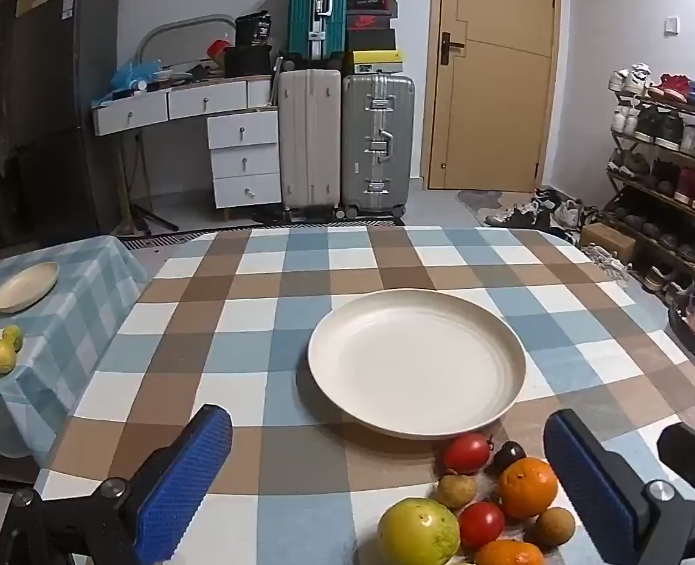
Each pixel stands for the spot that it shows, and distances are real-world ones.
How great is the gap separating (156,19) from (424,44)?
65.11 inches

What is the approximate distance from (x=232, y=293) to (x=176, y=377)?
0.15 m

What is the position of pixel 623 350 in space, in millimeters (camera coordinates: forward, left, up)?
(341, -317, -77)

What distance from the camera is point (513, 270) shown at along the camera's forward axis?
0.50 meters

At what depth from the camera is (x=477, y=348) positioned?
1.156 ft

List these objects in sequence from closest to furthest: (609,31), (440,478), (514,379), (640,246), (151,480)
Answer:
1. (151,480)
2. (440,478)
3. (514,379)
4. (640,246)
5. (609,31)

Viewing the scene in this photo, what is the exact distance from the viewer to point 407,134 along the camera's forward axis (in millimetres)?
1734

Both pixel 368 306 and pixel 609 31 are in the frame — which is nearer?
pixel 368 306

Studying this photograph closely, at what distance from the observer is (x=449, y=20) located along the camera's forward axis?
73.18 inches

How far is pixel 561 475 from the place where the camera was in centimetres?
8.4

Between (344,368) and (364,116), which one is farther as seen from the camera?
(364,116)

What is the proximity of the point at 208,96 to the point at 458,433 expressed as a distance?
1795mm

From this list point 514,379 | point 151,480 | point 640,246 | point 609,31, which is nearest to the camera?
point 151,480

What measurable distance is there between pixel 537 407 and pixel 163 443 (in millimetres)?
320

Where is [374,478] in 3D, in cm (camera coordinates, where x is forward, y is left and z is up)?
(23.9, -1.6, -13.9)

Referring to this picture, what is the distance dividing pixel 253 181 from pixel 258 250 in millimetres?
1355

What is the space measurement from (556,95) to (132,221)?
2.91 metres

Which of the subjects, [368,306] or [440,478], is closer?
[440,478]

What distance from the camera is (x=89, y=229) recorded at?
67.26 inches

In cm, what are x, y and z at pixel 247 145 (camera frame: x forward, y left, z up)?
(168.9, 49.6, 66.2)

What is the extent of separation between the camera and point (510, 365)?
318mm

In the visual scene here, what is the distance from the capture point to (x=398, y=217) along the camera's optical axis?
6.376 feet

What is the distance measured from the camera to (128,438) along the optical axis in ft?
0.85
